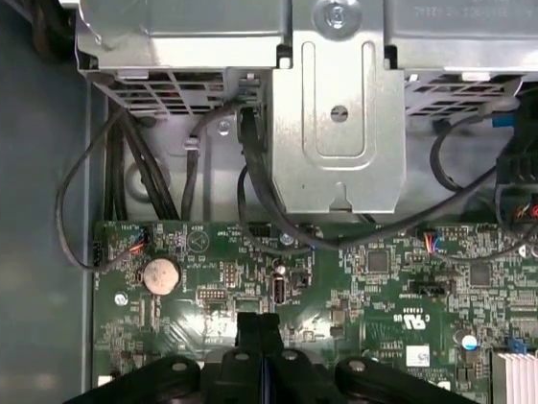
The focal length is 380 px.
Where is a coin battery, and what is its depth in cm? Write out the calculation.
Position in the image: (161, 275)
Opposite edges: (147, 289), (174, 263)
Size in pixels = sqrt((174 - 147)^2 + (289 - 263)^2) = 37 px
Actual size: about 2.1 cm
Depth = focal length * actual size / size in pixels = 380 * 2.1 / 37 = 21.6 cm
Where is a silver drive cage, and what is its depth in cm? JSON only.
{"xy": [337, 87], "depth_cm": 13.7}
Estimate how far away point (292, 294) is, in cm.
21.5
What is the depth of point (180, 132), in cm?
23.7
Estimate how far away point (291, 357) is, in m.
0.104
